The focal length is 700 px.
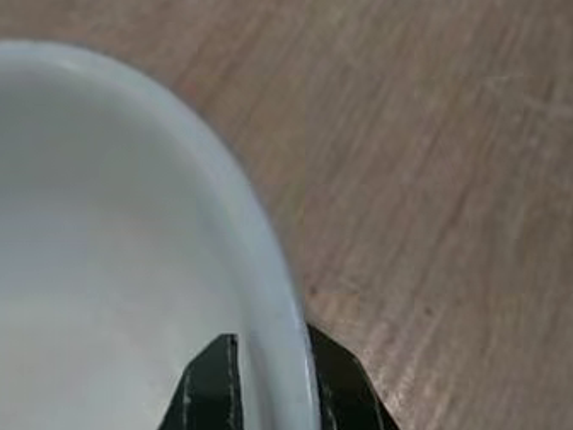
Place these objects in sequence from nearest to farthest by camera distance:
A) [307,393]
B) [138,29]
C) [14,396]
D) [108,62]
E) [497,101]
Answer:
[307,393]
[108,62]
[14,396]
[497,101]
[138,29]

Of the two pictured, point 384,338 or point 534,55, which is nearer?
point 384,338

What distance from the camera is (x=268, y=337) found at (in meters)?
0.082

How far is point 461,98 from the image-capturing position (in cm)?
16.1

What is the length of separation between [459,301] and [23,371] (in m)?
0.086

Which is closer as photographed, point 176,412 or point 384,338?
point 176,412

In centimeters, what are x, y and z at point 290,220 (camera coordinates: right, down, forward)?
(0.1, 0.1, 15.3)

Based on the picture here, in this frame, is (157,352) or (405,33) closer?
(157,352)

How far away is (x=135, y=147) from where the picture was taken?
0.370 feet

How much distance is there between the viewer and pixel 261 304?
0.084 metres

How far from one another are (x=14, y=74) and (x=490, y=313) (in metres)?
0.096

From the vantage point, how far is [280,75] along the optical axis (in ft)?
0.585

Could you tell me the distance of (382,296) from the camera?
0.140 meters

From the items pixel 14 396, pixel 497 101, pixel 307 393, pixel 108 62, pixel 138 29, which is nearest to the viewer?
pixel 307 393

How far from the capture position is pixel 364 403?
0.081 metres

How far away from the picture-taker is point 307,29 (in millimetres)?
185

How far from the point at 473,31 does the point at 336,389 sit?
0.114 m

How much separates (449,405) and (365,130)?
0.215 feet

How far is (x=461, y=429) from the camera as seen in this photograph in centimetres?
12.3

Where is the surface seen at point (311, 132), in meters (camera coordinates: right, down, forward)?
(0.005, -0.019, 0.166)

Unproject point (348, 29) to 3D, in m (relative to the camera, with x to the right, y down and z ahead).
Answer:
(0.015, -0.046, 0.181)
